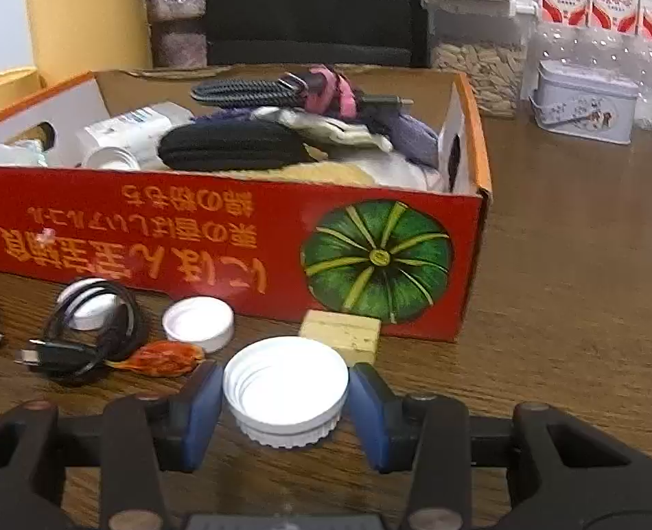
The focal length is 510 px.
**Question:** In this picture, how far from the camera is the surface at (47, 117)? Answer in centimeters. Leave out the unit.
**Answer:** 35.9

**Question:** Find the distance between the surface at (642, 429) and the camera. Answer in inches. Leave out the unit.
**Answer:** 6.6

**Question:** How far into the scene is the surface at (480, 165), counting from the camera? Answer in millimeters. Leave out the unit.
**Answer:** 196

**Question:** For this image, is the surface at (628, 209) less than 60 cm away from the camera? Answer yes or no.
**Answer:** yes

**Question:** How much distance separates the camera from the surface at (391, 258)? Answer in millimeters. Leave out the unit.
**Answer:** 195

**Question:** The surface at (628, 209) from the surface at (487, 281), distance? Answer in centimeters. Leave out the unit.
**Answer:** 16.5

